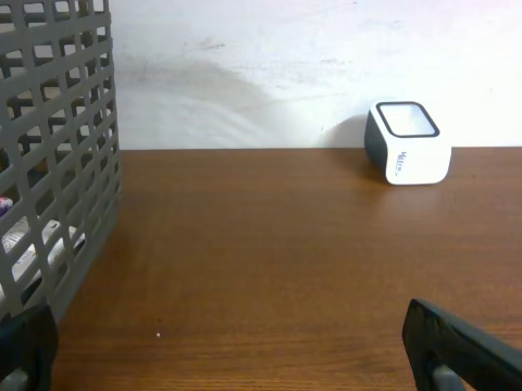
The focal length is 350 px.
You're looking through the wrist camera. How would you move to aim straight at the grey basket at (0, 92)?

4.9 inches left, 1.6 inches up

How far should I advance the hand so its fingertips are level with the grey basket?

4.8 inches

